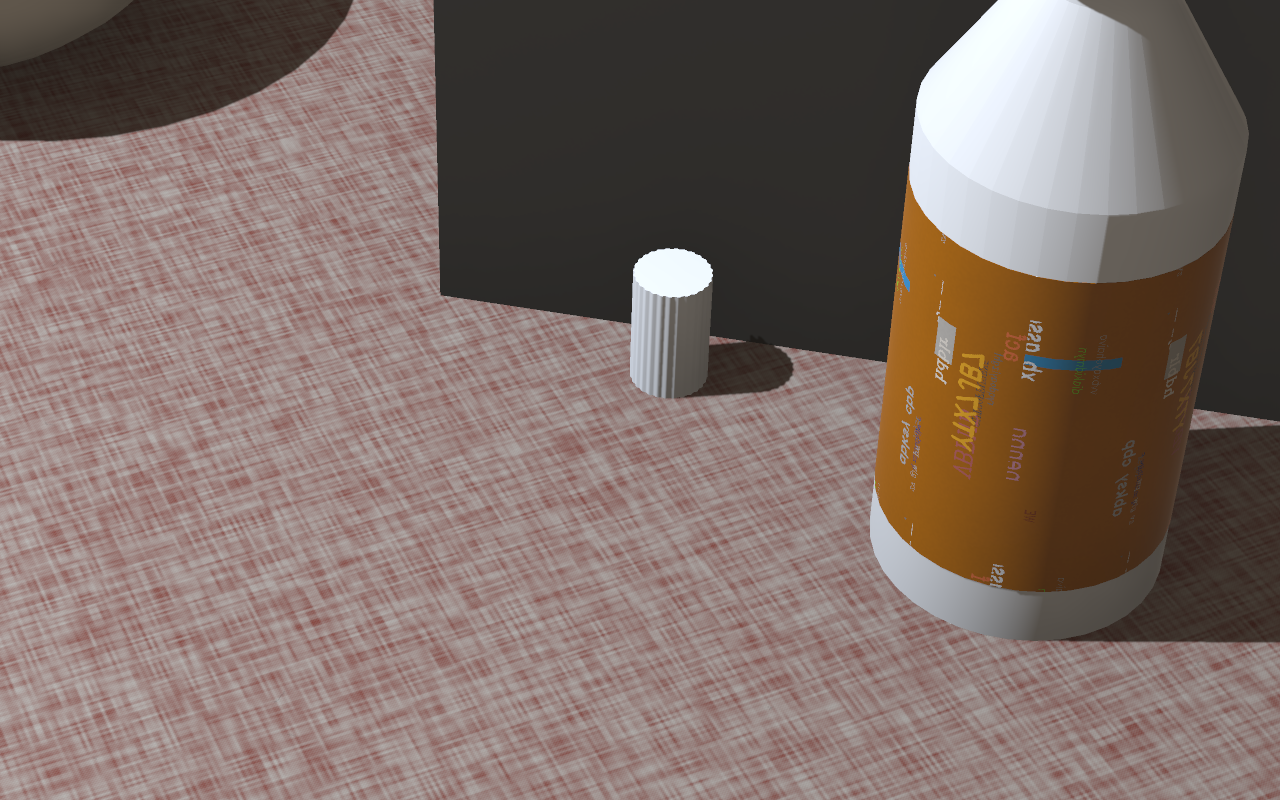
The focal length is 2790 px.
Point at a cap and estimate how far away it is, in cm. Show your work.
Pixel: (670, 322)
Endpoints: (667, 397), (674, 249)
Apparent size = √((674 − 667)² + (397 − 249)²) = 148 px
Physical size ≈ 3.6 cm
Distance from the camera = focal length × physical size ÷ apparent size = 2790 × 3.6 ÷ 148 = 67.9 cm
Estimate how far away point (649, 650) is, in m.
0.606
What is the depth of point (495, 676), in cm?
59.8
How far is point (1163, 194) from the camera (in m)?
0.537
